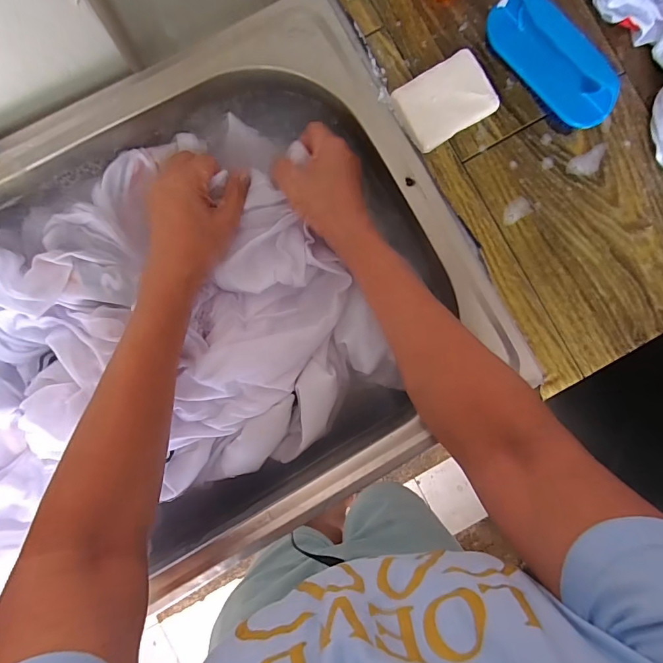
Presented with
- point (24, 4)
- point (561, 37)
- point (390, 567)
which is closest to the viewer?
point (390, 567)

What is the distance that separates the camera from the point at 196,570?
1.136 ft

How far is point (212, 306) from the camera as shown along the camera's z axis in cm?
37.9

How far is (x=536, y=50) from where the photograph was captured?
339 millimetres

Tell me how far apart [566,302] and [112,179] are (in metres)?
0.42

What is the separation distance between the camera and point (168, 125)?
0.38 metres

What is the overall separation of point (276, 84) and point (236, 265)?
17.7 centimetres

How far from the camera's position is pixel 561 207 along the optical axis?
36.6 centimetres

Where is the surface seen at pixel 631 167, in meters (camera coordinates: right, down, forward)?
(0.269, -0.147, 0.368)

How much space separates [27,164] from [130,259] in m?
0.11

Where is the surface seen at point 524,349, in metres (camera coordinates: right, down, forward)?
(0.167, 0.016, 0.355)

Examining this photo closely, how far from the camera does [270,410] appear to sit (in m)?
0.37

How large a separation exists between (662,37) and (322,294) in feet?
1.20

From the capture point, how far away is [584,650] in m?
0.17

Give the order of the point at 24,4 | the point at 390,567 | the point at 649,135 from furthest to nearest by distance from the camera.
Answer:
the point at 649,135 > the point at 24,4 > the point at 390,567

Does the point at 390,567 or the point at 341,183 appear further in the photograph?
the point at 341,183

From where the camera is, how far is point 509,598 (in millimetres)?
199

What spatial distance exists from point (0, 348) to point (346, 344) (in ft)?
1.03

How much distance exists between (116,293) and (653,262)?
48.0cm

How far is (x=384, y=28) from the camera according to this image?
1.191ft

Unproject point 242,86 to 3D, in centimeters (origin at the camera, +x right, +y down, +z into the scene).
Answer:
(-8.4, -23.2, 38.8)

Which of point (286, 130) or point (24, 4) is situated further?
point (286, 130)
